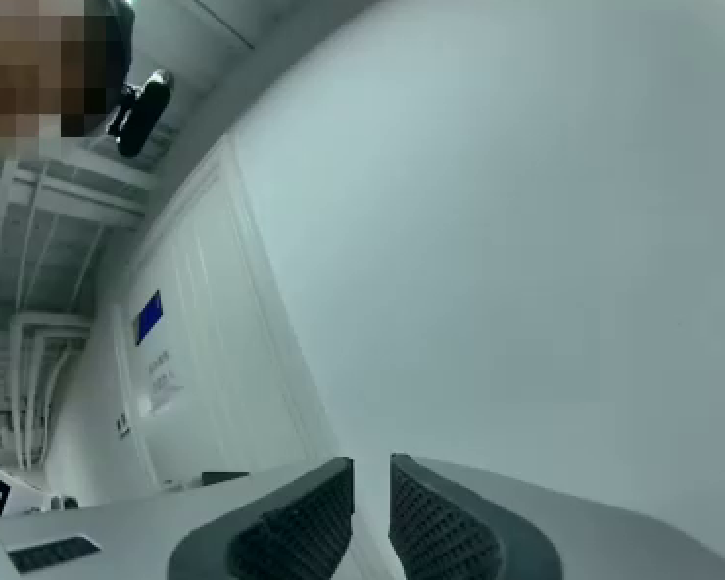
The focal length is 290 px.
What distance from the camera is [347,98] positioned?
790mm

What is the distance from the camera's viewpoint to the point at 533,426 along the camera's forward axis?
0.465 metres

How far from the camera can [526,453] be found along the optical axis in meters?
0.462

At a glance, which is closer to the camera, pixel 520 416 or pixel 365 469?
pixel 520 416

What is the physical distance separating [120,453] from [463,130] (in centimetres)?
219.7

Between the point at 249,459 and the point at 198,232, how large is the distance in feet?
2.730

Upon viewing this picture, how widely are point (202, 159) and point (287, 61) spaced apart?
51.8cm

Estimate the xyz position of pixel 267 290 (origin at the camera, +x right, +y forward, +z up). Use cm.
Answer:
(-27.3, 82.4, -0.1)

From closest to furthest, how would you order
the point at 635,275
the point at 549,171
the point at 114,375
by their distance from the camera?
1. the point at 635,275
2. the point at 549,171
3. the point at 114,375

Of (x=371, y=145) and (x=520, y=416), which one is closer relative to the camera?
(x=520, y=416)

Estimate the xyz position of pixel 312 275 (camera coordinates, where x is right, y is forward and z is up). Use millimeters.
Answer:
(-128, 751, 38)

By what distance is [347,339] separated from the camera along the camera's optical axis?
675mm

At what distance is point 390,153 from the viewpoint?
0.693 metres

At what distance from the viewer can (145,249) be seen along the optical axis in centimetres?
125.7

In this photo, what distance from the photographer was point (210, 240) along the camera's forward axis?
1.000m

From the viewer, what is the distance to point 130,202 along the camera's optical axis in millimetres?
1301

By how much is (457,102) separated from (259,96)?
0.781m

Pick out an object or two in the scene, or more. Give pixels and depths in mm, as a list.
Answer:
- pale wall (580, 196): 481 mm
